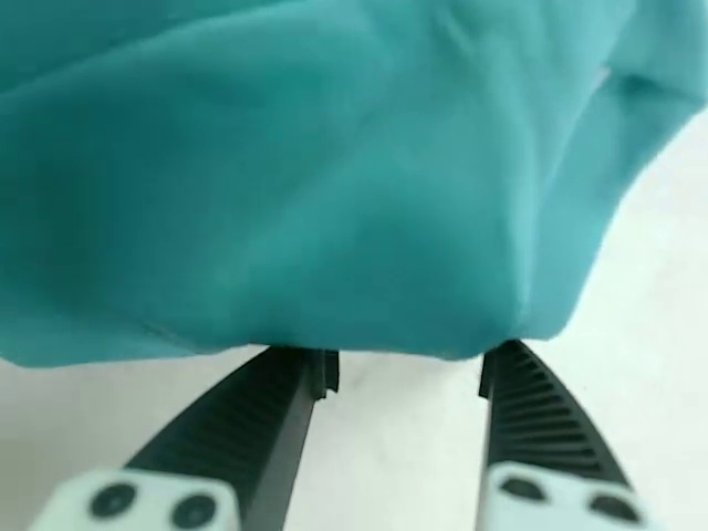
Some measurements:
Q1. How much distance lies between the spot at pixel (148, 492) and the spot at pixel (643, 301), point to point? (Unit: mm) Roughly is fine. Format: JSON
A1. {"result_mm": 114}

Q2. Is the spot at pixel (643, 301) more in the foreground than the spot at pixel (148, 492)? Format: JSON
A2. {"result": false}

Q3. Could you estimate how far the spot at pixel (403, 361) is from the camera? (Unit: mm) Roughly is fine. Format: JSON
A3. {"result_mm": 135}

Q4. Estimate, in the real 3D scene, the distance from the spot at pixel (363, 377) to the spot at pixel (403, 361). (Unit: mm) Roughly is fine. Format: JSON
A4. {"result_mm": 12}

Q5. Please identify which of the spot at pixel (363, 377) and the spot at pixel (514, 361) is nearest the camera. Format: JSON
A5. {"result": "spot at pixel (514, 361)"}

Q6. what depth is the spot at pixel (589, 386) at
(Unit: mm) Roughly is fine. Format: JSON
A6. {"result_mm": 136}

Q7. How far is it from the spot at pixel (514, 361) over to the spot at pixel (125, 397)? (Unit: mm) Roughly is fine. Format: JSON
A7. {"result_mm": 110}

